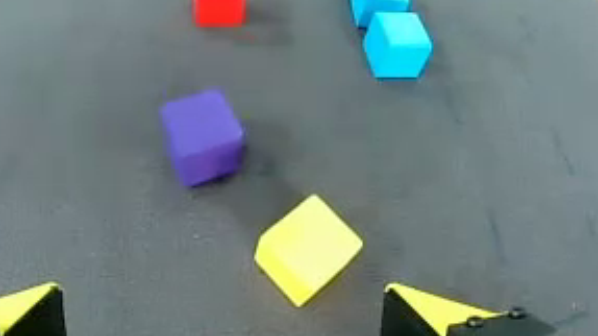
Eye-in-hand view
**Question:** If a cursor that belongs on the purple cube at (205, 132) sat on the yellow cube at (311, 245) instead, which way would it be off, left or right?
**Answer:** right

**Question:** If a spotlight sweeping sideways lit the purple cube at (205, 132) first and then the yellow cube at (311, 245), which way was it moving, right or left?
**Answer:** right

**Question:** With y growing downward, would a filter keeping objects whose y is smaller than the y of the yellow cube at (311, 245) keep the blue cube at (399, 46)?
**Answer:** yes

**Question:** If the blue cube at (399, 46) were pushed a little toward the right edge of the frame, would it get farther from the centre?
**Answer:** yes

